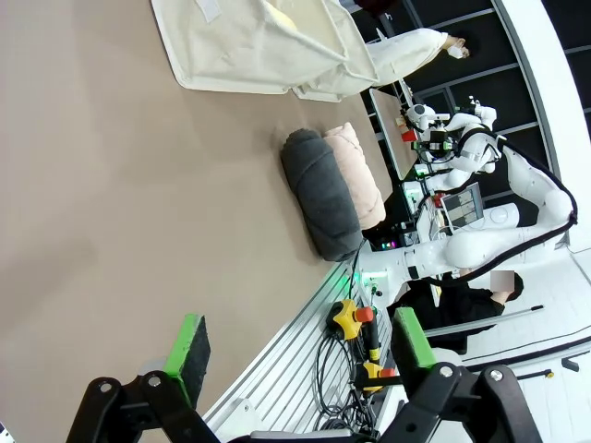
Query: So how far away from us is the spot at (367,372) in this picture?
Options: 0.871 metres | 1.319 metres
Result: 0.871 metres
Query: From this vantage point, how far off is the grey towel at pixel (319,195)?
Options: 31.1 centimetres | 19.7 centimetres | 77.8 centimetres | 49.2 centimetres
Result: 49.2 centimetres
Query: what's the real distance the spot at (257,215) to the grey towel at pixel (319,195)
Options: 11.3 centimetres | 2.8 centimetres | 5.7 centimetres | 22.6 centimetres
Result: 11.3 centimetres
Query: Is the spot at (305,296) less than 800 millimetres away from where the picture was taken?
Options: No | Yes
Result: Yes
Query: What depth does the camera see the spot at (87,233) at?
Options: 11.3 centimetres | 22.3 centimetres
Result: 22.3 centimetres
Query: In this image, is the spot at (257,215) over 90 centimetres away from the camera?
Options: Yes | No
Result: No
